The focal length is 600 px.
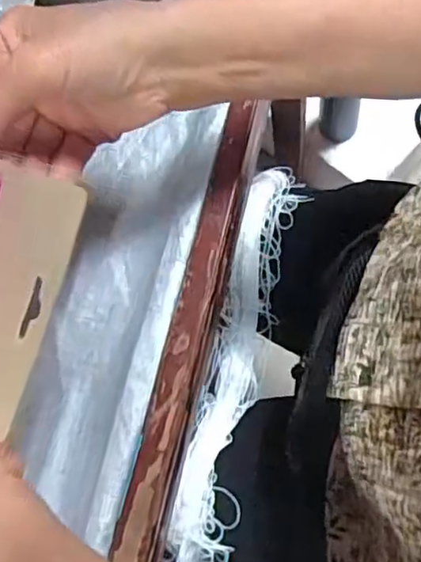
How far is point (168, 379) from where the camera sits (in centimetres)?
38.4

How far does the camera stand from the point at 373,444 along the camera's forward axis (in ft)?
1.07

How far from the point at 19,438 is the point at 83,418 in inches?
1.58

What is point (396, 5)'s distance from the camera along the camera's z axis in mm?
316

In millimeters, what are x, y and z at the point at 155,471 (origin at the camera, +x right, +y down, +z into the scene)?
(-30, 110, 371)

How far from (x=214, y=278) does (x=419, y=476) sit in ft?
0.58

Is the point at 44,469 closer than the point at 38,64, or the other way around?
the point at 38,64

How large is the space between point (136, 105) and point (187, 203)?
0.11 metres

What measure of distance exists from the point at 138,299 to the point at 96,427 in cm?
8.3

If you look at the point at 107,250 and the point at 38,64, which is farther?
the point at 107,250

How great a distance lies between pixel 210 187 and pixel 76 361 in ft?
0.48

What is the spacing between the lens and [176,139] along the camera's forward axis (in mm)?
427

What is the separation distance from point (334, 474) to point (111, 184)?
0.26 metres

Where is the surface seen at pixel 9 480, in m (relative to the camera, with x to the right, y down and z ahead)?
(-0.087, 0.086, 0.283)

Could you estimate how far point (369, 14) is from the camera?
0.32 meters

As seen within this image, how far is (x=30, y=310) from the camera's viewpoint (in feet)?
0.91

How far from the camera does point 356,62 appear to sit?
0.33 meters

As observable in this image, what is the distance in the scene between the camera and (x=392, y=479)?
298 millimetres

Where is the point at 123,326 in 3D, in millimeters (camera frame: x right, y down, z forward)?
(-55, 28, 406)

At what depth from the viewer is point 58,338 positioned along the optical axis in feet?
1.36
